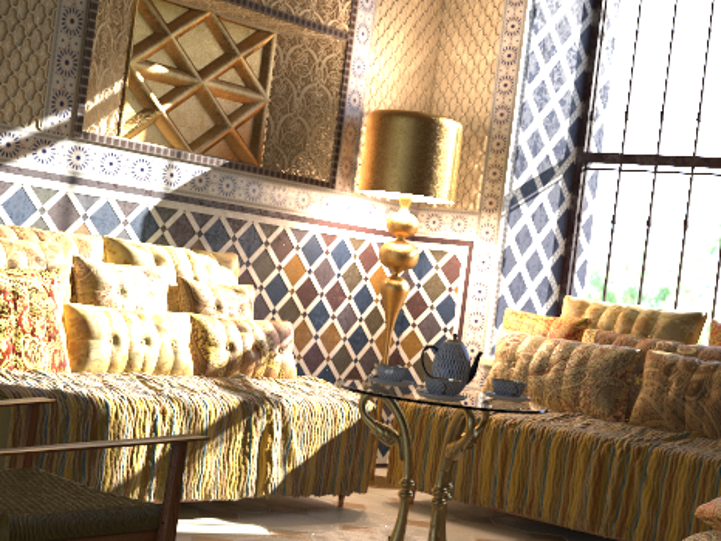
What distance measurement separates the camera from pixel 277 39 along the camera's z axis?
10.3m

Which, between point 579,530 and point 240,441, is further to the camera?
point 579,530

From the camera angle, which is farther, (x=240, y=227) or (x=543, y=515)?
(x=240, y=227)

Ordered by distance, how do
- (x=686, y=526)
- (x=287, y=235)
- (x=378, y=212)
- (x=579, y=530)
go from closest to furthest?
(x=686, y=526)
(x=579, y=530)
(x=287, y=235)
(x=378, y=212)

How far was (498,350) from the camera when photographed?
32.2 feet

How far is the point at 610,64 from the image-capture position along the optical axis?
1180cm

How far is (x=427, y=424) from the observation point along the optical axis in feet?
30.9

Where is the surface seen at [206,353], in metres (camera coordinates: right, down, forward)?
(-0.97, 0.52, 8.70)

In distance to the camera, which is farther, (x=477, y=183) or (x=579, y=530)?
(x=477, y=183)

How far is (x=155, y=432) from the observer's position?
7.67 metres

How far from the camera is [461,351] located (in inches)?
275

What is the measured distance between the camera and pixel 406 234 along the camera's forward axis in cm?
1037

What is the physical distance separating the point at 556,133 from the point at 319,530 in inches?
178

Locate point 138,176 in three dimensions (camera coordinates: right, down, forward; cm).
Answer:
(-147, -62, 914)

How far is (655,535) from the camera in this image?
323 inches

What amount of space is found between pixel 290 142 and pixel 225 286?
5.42 feet

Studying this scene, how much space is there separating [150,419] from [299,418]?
3.92ft

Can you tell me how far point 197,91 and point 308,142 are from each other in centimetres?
104

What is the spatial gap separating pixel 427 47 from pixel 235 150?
81.3 inches

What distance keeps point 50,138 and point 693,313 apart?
4488 mm

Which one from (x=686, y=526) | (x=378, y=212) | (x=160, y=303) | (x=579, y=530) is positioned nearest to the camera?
(x=686, y=526)

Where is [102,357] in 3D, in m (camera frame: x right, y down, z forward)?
(-1.50, 0.51, 8.03)

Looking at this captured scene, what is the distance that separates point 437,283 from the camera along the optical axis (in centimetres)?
1117
